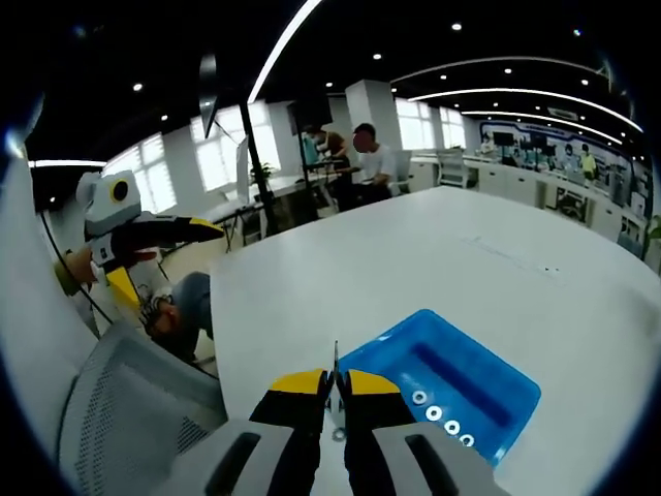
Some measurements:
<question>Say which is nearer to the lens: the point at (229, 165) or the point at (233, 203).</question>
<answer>The point at (233, 203).</answer>
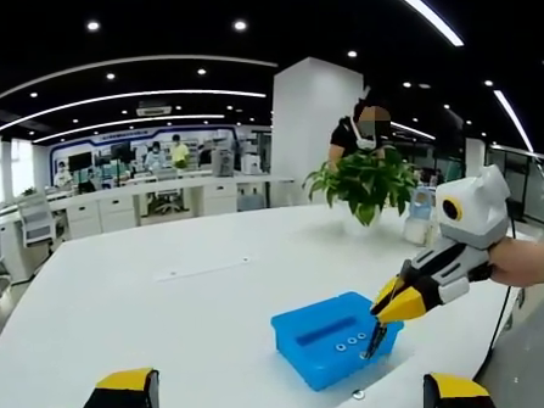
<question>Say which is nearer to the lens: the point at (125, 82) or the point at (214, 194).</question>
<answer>The point at (214, 194).</answer>
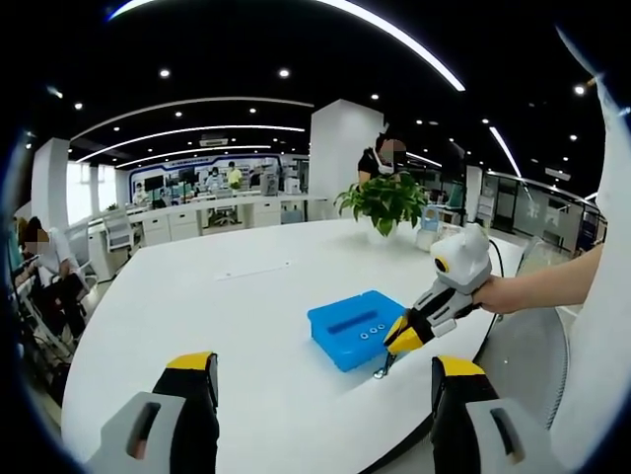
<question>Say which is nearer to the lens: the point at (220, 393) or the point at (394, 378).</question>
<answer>The point at (220, 393).</answer>
